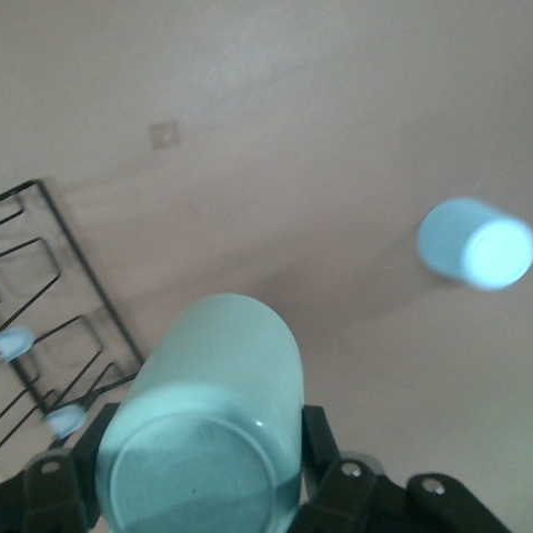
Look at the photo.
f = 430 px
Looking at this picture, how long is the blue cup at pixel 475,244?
0.102 m

